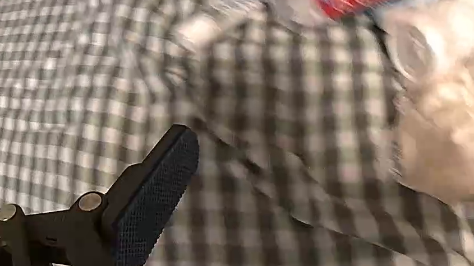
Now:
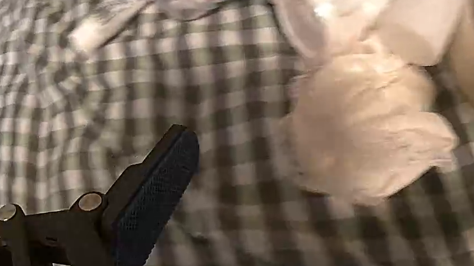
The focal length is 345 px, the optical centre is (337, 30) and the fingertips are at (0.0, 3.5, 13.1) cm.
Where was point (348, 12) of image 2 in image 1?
[448, 48]
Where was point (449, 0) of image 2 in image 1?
out of view
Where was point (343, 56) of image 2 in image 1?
[442, 84]
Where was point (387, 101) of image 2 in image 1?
out of view
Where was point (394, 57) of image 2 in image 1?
out of view
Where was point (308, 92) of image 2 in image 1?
[415, 111]
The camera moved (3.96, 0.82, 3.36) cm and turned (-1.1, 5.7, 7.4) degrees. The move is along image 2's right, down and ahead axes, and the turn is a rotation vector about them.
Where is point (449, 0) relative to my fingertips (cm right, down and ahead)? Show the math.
Same point in image 1: out of view, so can't triangulate
Depth ≈ 15.2 cm
Right of the camera ≈ 5.1 cm
Down from the camera ≈ -1.4 cm
From the fingertips = (right, down, depth) − fingertips = (5.1, -1.4, 15.2) − (0.0, 3.5, 13.1) = (5.1, -4.9, 2.1) cm
Is that point where the fingertips would close? no
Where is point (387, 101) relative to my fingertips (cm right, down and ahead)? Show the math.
Same point in image 1: out of view, so can't triangulate
Depth ≈ 12.6 cm
Right of the camera = (x − centre x) × depth ÷ focal length = (387 − 337) × 12.6 ÷ 345 = 1.8 cm
Down from the camera = (y − centre y) × depth ÷ focal length = (101 − 30) × 12.6 ÷ 345 = 2.6 cm
From the fingertips = (right, down, depth) − fingertips = (1.8, 2.6, 12.6) − (0.0, 3.5, 13.1) = (1.8, -0.9, -0.5) cm
Is that point where the fingertips would close? yes
